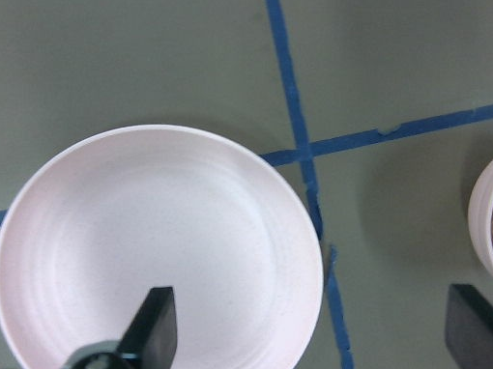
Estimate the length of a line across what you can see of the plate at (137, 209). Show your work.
Physical span ~ 19.7 cm
Edges: (2, 226), (319, 306)
Span in pixels = sqrt((319 - 2)**2 + (306 - 226)**2) = 327 px
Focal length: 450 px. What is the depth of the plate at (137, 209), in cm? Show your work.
Distance = focal length * physical span / span in pixels = 450 * 19.7 / 327 = 27.1 cm
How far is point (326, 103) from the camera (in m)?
0.307
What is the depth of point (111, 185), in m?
0.285
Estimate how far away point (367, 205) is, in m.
0.320
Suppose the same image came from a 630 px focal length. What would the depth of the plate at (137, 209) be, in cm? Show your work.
Distance = focal length * physical span / span in pixels = 630 * 19.7 / 327 = 38.0 cm
